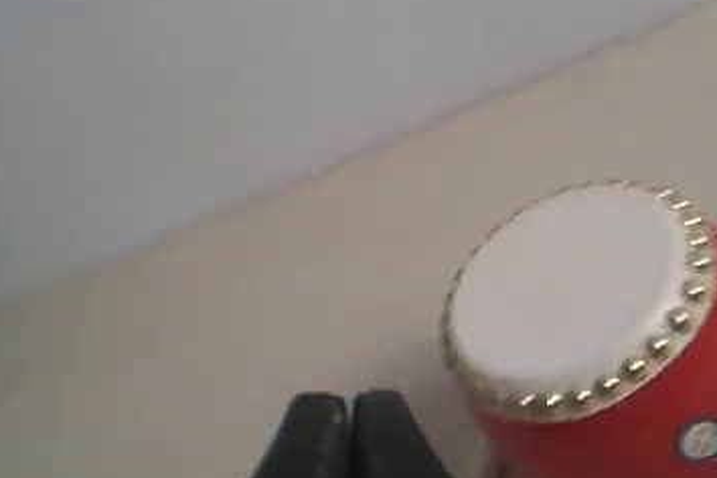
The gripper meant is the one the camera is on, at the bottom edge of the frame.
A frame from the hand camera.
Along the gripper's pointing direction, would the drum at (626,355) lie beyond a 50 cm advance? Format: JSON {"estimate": false}
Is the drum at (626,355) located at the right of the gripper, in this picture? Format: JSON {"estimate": true}
